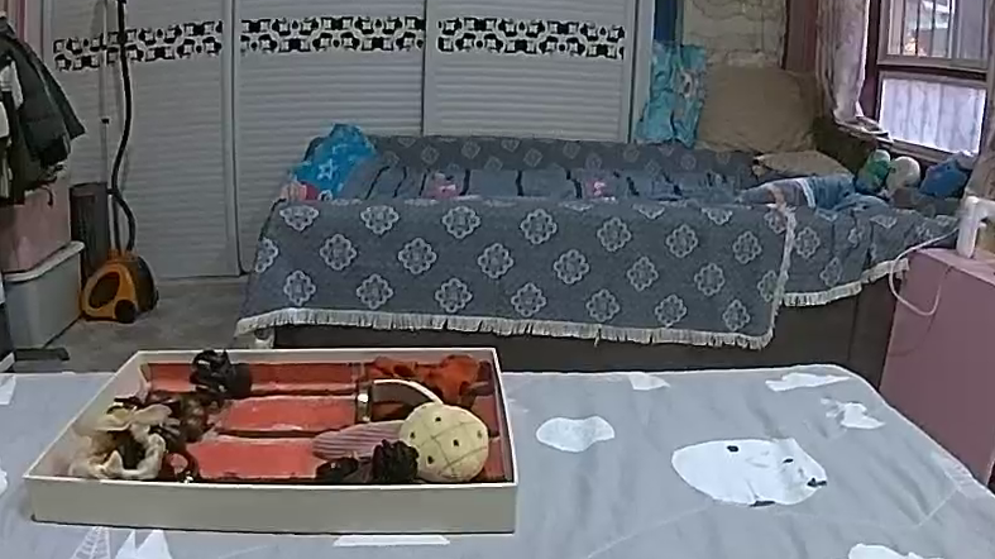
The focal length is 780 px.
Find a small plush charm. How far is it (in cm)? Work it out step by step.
Location: (448, 443)
Endpoints: (402, 442), (488, 442)
Apparent size = 488 - 402 = 86 px
Real size ≈ 5.7 cm
Distance from the camera = focal length * real size / apparent size = 780 * 5.7 / 86 = 51.7 cm
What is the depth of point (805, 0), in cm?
356.1
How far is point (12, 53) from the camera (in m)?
2.083
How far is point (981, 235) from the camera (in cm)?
186.3
